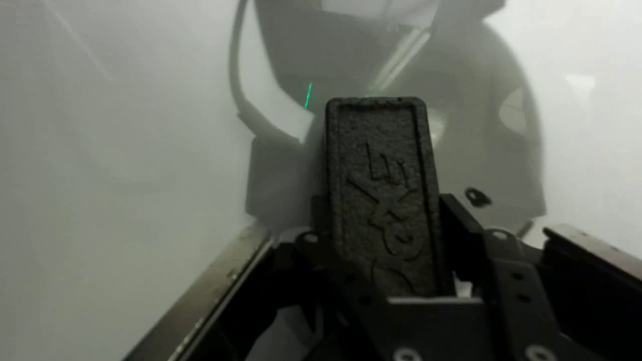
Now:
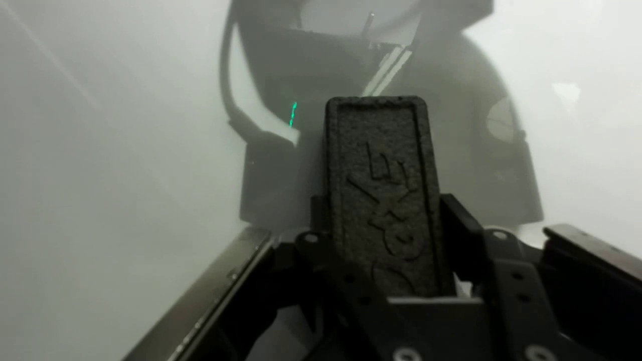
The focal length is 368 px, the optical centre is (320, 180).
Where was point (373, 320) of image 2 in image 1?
on the gripper
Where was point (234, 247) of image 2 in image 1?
on the gripper
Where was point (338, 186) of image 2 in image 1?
moved
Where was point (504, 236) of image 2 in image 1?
on the gripper
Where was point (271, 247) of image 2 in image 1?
on the gripper
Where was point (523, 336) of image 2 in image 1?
on the gripper
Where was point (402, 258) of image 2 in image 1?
moved
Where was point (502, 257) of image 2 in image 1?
on the gripper
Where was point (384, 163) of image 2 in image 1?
moved
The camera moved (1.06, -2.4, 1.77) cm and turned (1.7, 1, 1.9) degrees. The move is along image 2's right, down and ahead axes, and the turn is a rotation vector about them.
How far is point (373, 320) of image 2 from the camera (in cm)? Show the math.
Match in image 1: it moves with the camera, so can't triangulate
Depth by eye ≈ 7.9 cm
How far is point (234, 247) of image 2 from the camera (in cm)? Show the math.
Match in image 1: it moves with the camera, so can't triangulate
Depth by eye ≈ 11.5 cm
